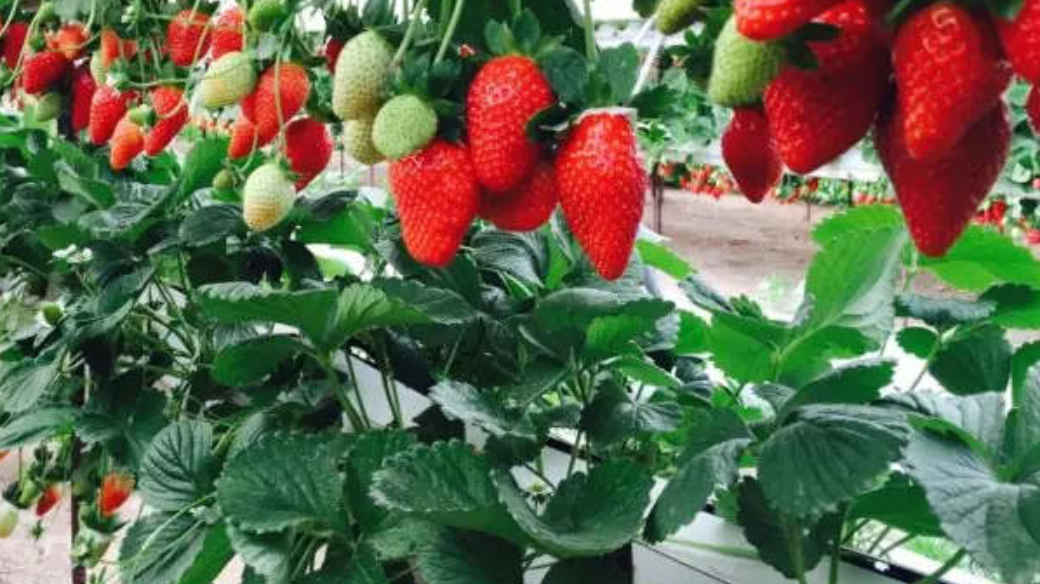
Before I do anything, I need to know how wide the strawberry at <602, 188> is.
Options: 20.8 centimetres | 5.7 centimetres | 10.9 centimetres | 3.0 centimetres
3.0 centimetres
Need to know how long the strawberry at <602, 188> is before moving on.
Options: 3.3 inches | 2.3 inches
2.3 inches
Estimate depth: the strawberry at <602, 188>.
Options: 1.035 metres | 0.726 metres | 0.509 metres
0.509 metres
